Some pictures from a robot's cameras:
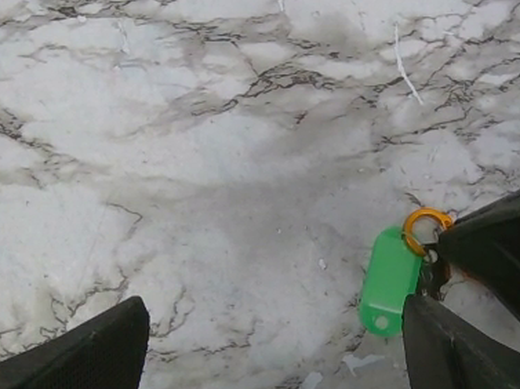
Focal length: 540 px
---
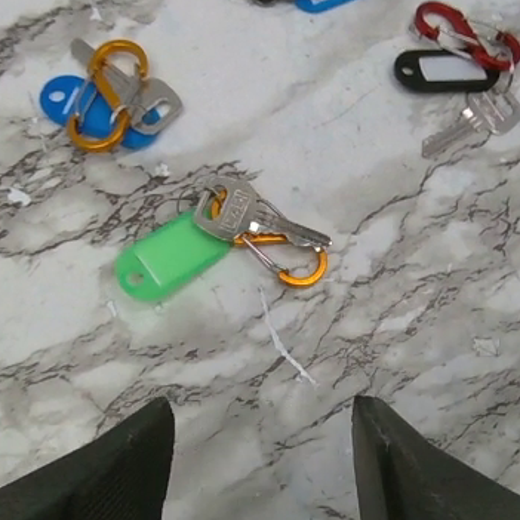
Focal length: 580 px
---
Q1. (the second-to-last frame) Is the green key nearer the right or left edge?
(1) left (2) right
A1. 2

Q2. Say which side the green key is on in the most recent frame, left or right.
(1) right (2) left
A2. 2

